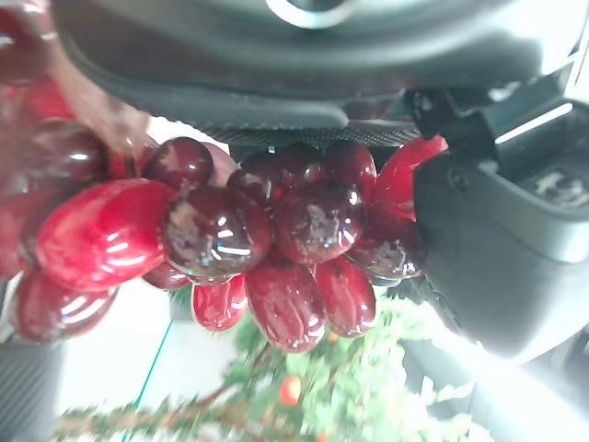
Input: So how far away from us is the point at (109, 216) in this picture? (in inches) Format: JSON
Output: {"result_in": 3.1}
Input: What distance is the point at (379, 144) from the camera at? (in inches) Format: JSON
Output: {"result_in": 4.0}
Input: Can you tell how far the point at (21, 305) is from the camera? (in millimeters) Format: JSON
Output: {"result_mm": 79}
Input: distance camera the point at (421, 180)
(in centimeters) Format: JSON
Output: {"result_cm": 7.1}
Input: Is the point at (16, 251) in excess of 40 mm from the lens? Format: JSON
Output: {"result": true}
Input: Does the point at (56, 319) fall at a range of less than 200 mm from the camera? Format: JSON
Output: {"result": true}
